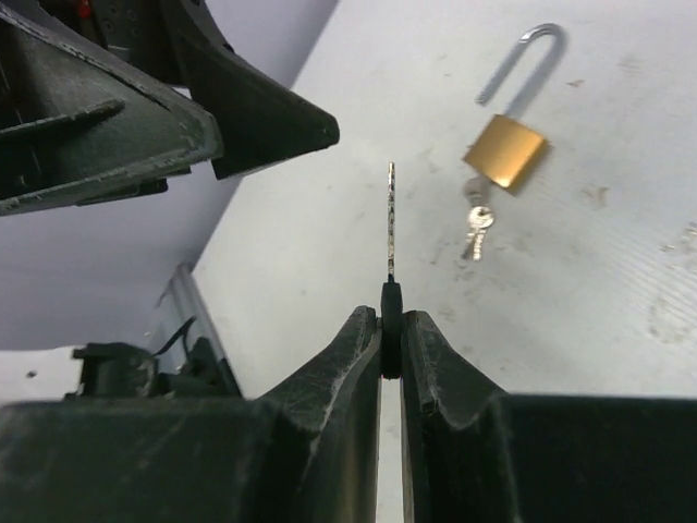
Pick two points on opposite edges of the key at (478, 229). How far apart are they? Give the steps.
Actual span ≈ 4.3 cm
Endpoints: (474, 260), (482, 206)
Apparent span = √((482 - 474)² + (260 - 206)²) = 55 px
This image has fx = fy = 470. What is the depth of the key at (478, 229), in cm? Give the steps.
Depth = focal length × actual span / apparent span = 470 × 4.3 / 55 = 36.7 cm
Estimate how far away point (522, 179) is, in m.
0.35
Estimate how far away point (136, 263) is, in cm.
73.0
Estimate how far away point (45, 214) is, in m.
0.63
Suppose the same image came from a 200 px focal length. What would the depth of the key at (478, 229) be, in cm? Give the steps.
Depth = focal length × actual span / apparent span = 200 × 4.3 / 55 = 15.6 cm
